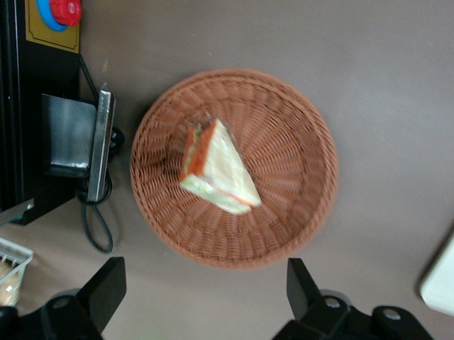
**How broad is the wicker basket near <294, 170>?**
~11.4in

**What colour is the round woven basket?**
The round woven basket is reddish-brown.

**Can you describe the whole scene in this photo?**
A round woven basket holding a wrapped, wedge-shaped item that looks like a sandwich sits on a plain greyish surface. Black gripper fingers reach in from the bottom edge, and a dark device with a red button and a cable is at the upper left. Parts of white objects show at the left and right edges.

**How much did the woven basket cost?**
Can't tell from the photo.

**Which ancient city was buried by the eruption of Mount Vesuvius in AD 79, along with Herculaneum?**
The Roman city of Pompeii was buried by that eruption.

